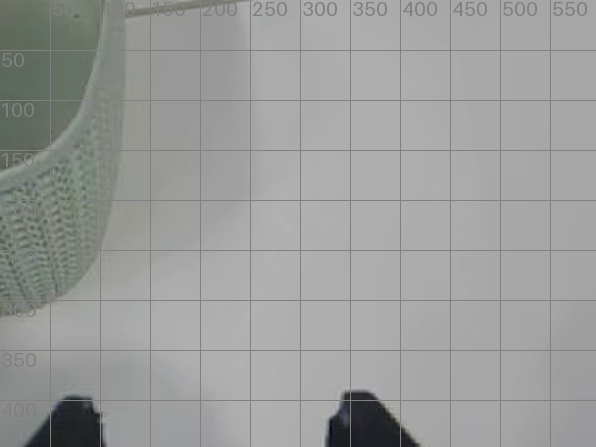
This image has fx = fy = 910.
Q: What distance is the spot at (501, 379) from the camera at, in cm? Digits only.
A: 31.2
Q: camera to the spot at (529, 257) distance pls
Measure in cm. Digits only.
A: 34.2
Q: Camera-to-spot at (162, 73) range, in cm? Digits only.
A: 39.3
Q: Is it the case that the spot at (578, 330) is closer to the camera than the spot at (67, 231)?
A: no
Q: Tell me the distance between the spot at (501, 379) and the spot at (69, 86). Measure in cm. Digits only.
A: 21.0
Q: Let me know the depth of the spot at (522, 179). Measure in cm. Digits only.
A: 36.4
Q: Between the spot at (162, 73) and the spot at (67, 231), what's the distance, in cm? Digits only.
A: 13.1
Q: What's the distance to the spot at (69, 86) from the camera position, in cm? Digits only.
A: 38.3
